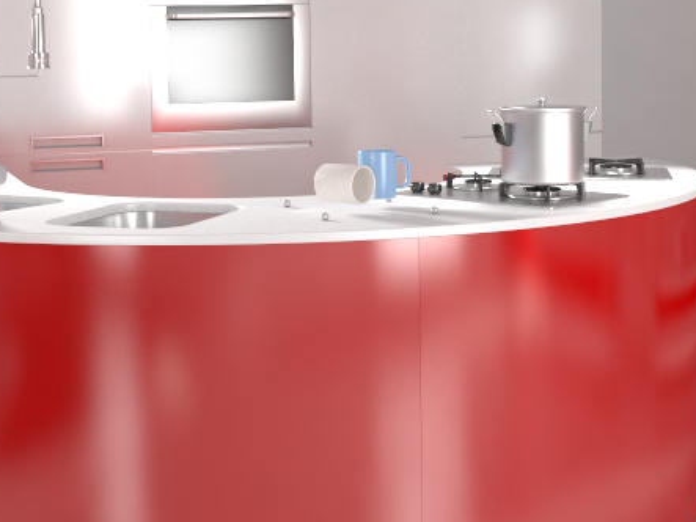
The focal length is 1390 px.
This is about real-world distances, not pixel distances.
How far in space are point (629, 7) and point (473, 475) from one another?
124 inches

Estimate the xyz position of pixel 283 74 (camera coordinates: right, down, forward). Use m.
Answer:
(-0.23, -0.68, 5.03)

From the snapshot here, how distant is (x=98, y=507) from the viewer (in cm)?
269

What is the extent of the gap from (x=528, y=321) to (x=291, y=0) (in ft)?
8.20

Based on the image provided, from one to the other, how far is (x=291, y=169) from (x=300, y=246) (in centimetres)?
250

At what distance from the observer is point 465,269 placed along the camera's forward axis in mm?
2720

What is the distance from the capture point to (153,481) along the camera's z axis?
267 centimetres

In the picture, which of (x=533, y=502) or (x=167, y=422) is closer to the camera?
(x=167, y=422)

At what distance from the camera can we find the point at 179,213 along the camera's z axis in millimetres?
3110

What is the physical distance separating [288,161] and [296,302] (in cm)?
249

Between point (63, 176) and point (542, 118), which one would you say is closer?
point (542, 118)

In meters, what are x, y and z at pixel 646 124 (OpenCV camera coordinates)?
(1.18, -0.54, 5.58)

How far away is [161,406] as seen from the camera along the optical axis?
8.69 feet

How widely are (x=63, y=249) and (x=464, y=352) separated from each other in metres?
0.80

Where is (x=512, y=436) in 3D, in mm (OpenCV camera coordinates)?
(323, 342, 2820)

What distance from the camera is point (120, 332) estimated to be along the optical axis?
8.64ft

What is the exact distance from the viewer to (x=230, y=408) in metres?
2.65

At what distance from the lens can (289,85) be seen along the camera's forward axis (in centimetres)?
504

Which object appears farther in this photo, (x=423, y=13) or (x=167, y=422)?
(x=423, y=13)

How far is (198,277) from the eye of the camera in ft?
8.56

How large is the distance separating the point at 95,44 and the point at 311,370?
2.46 metres

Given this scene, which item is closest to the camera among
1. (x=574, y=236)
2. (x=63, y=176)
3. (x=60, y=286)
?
(x=60, y=286)

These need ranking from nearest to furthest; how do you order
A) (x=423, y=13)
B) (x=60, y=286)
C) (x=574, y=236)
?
(x=60, y=286) → (x=574, y=236) → (x=423, y=13)
